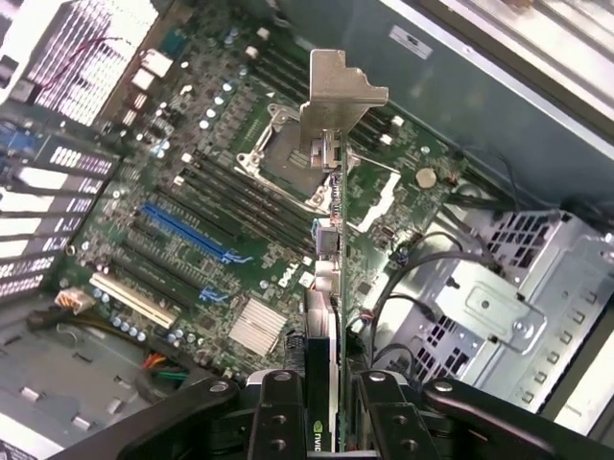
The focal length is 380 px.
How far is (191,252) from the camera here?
363 mm

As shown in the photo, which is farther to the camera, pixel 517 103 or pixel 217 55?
pixel 217 55

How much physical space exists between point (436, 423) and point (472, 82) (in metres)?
0.222

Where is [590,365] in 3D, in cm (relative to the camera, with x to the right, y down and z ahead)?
(22.9, 10.6, 30.1)

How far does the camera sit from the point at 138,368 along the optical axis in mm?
337

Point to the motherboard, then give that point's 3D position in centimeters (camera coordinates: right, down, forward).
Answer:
[221,230], at (-7.9, -0.4, 35.4)

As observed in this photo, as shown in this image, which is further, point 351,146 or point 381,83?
point 351,146

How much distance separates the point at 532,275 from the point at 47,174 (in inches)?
14.85

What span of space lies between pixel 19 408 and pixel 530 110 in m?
0.366

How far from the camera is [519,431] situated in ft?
0.265

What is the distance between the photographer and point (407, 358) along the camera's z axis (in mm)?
385

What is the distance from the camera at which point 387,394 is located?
9.6cm

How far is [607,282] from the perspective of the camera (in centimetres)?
29.8

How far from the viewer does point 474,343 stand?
0.308 metres

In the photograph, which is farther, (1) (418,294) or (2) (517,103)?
(1) (418,294)

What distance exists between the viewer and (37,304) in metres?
0.336

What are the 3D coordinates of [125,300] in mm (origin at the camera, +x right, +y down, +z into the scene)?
(-168, 62, 349)

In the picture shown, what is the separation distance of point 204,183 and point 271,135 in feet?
0.257
